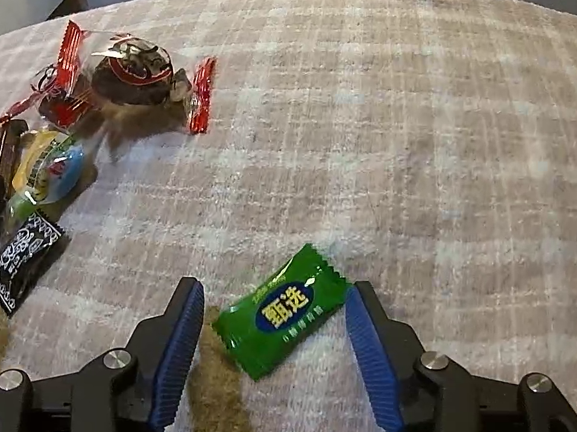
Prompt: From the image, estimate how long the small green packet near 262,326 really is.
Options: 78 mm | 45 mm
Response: 45 mm

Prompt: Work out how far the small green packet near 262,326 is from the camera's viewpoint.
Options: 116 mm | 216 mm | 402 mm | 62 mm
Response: 116 mm

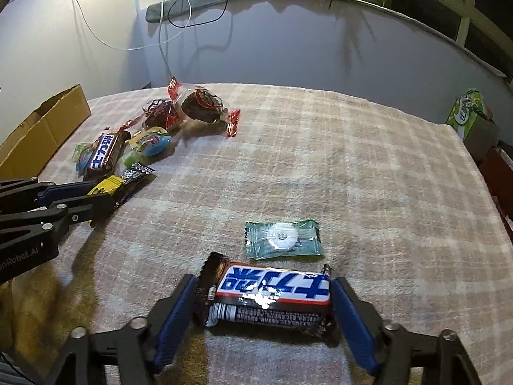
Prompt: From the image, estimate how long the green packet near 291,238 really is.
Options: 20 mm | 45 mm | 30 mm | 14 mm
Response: 45 mm

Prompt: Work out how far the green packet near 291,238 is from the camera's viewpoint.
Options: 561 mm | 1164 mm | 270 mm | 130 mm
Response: 130 mm

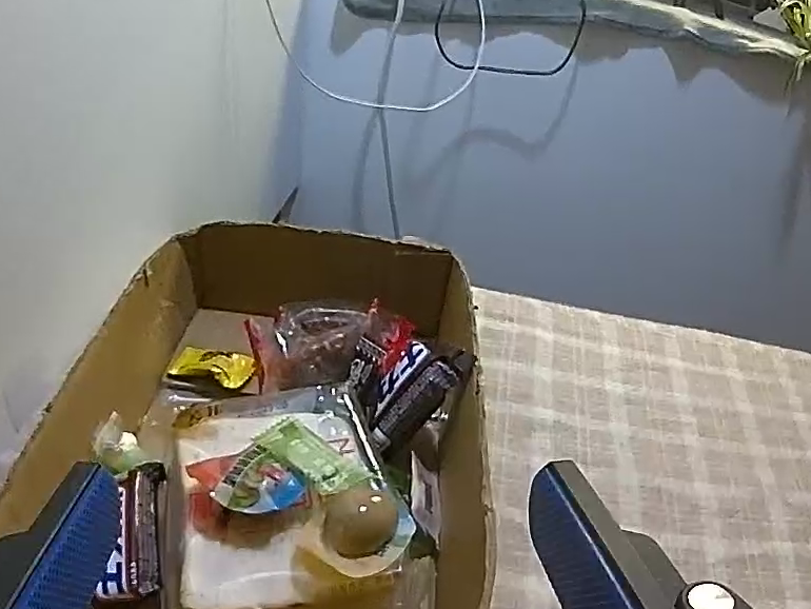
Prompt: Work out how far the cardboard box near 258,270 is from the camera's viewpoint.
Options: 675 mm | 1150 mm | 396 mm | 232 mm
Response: 396 mm

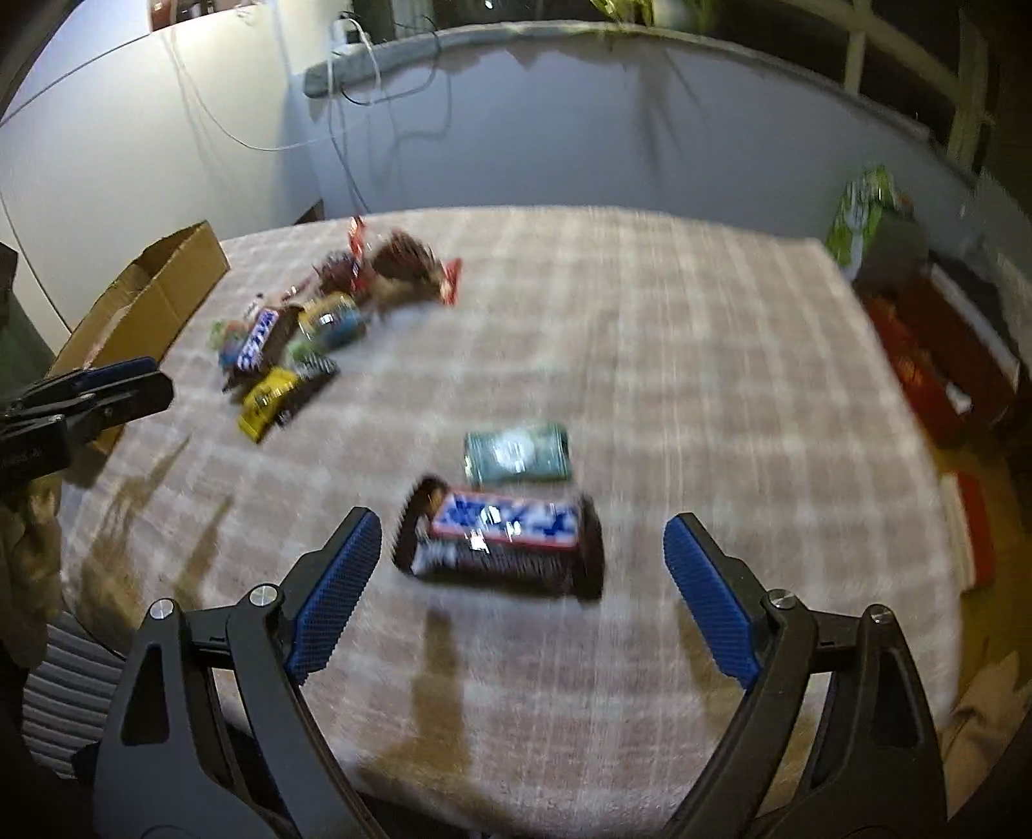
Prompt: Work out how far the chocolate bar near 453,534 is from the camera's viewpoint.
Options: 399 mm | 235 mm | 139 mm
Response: 139 mm

